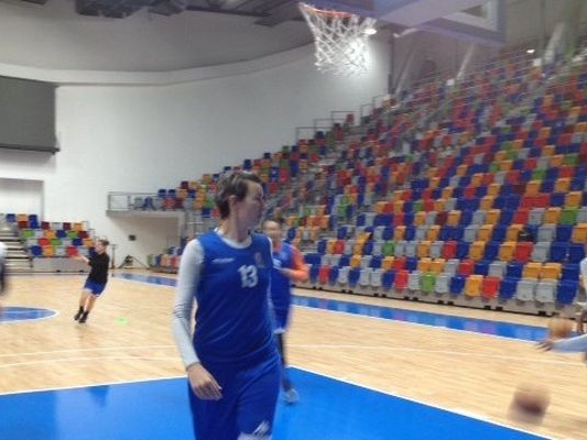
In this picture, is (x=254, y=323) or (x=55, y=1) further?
(x=55, y=1)

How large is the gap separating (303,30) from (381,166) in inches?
351

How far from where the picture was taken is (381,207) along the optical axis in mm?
17983

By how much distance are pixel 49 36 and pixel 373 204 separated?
45.3 feet

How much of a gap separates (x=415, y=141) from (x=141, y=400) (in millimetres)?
16940

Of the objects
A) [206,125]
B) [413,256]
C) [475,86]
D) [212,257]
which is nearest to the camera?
[212,257]

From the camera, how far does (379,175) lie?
65.9ft

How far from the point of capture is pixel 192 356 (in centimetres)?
254

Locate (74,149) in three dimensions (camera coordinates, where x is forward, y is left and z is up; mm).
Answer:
(25465, 8384, 2718)

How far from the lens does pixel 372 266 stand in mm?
16084

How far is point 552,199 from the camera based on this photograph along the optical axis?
14.0 m

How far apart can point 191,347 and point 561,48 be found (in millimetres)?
21798

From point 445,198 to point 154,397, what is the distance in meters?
11.9

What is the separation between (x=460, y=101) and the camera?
2253 centimetres

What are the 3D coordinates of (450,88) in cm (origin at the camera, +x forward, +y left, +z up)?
(2370, -565, 473)

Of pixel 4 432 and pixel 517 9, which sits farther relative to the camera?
pixel 517 9

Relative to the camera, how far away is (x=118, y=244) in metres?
26.1

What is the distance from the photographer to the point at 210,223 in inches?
929

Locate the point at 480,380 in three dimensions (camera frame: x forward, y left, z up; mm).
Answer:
(6856, -1945, -1665)

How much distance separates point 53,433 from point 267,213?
60.8ft

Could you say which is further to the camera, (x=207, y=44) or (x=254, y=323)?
(x=207, y=44)

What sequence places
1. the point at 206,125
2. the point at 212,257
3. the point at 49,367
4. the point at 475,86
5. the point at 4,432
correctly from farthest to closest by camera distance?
the point at 206,125, the point at 475,86, the point at 49,367, the point at 4,432, the point at 212,257

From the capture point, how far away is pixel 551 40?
21.6 m
